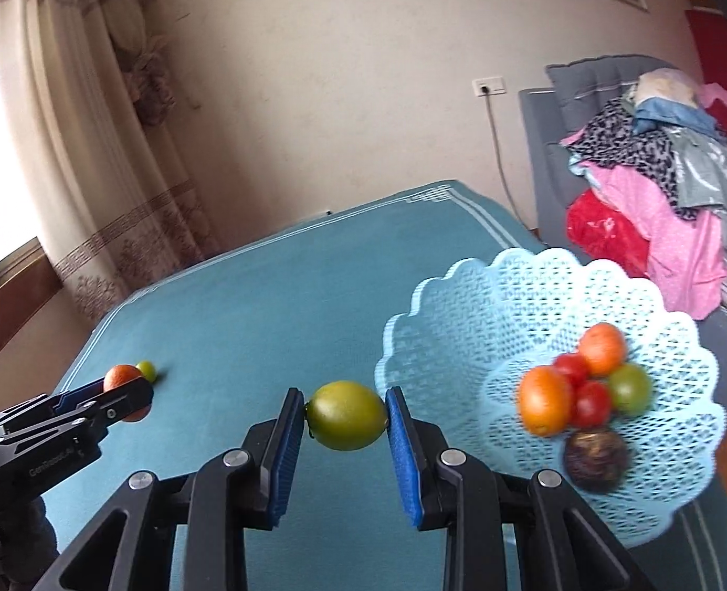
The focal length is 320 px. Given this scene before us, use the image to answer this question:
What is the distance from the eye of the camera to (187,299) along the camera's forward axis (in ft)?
1.581

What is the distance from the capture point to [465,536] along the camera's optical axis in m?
0.049

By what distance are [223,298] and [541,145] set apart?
1.596m

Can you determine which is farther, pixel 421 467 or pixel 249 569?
pixel 249 569

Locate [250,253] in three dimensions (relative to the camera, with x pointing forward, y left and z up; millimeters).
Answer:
(571, 210, 80)

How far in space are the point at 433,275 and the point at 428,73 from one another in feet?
4.574

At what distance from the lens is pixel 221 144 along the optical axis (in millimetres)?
1309

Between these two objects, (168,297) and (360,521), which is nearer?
(360,521)

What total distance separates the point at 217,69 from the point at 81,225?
3.385 feet

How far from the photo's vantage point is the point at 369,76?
123.9 cm

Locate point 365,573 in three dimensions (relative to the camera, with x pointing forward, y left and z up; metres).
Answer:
(0.127, -0.004, -0.150)

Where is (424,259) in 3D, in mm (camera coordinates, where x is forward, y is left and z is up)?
(374, -72, 43)

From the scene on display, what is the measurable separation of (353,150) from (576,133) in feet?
3.635

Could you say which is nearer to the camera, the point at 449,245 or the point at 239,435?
the point at 239,435

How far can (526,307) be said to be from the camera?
0.743ft

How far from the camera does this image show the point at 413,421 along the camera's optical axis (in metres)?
0.096

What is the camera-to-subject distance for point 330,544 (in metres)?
0.146

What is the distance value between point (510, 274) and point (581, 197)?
141.2 centimetres

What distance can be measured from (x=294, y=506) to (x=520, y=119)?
182.1 centimetres

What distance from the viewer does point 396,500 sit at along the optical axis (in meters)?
0.162

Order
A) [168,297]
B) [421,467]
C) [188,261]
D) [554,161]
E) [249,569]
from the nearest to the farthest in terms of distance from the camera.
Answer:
[421,467]
[249,569]
[168,297]
[188,261]
[554,161]

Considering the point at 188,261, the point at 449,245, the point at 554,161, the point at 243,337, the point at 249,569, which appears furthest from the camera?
the point at 554,161

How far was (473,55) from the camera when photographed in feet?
3.924
